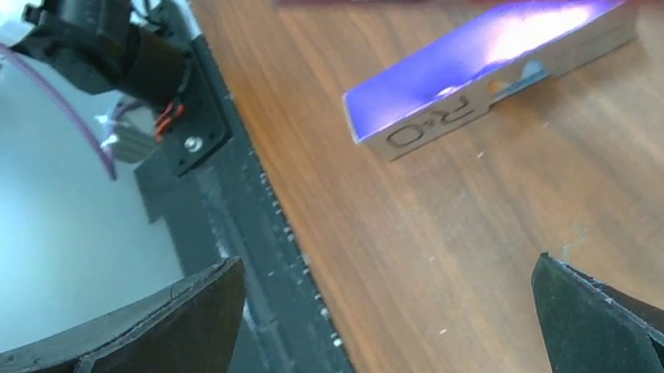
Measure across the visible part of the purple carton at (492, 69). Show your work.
True size ≈ 5.4 cm
Endpoints: (469, 22), (505, 96)
Size in the image = √((505 - 469)² + (96 - 22)²) = 82 px
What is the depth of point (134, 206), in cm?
48.7
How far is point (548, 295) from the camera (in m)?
0.137
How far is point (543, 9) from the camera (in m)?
0.298
